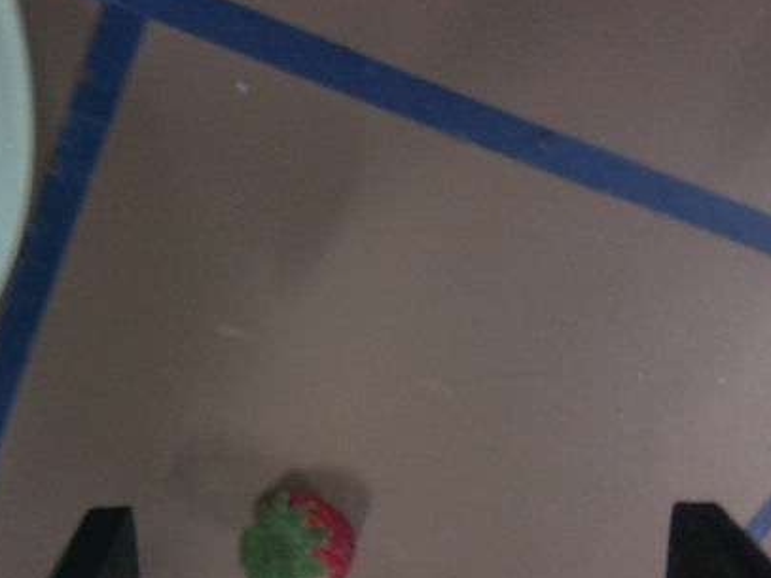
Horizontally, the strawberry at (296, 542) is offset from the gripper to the left.
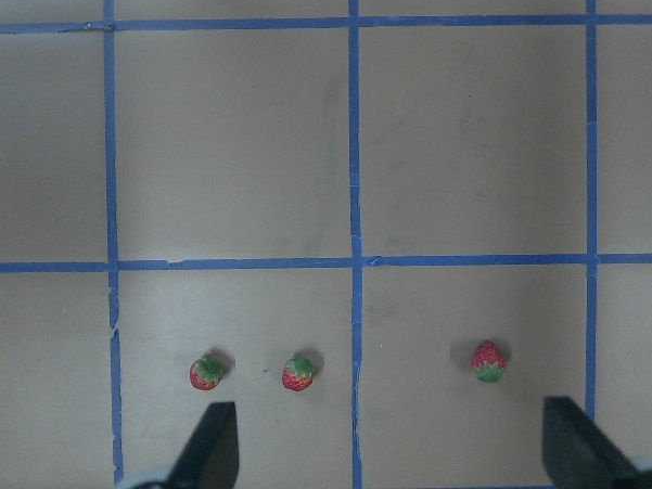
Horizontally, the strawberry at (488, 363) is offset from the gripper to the right.
